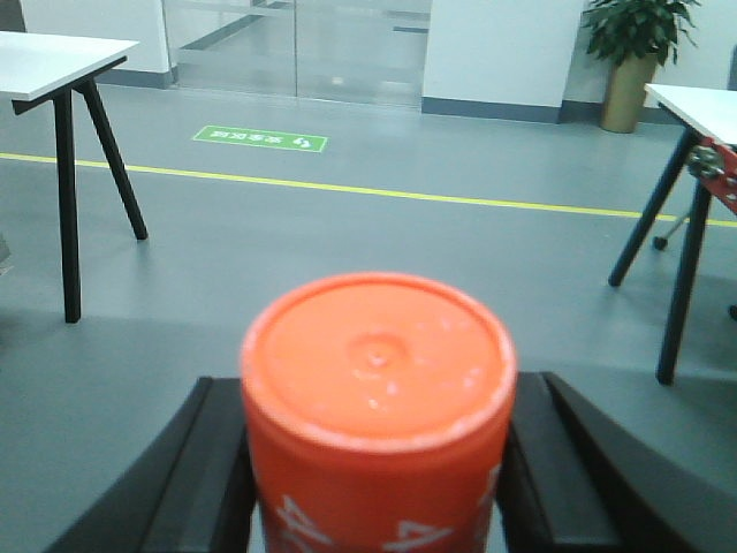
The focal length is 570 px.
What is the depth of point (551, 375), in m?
0.113
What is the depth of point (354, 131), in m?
3.610
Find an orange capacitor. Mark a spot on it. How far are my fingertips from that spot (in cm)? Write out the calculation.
Where the fingertips would meet: pixel (368, 398), depth ≈ 12.0 cm
Orange capacitor: pixel (378, 357), depth ≈ 8.7 cm
Ahead = object depth - fingertip depth = 8.7 - 12.0 = -3.3 cm
Right of the fingertips ≈ 0.1 cm
Down from the fingertips ≈ -1.5 cm
Total distance = sqrt(ahead^2 + right^2 + down^2) = sqrt((-3.3)^2 + 0.1^2 + (-1.5)^2) = 3.6 cm
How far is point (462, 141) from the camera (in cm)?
358.9
